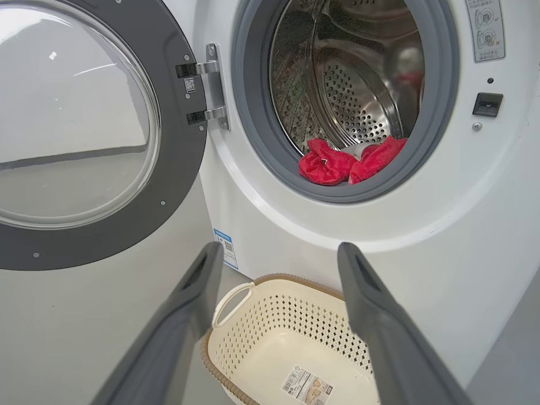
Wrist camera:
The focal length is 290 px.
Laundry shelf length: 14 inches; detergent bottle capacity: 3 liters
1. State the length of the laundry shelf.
The laundry shelf is 14 inches long.
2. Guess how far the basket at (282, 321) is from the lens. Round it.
Maybe 59 cm.
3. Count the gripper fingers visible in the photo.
There are two gripper fingers.
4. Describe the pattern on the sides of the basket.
Rows of small holes
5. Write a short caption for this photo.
Red fabric in an open front-loading washer
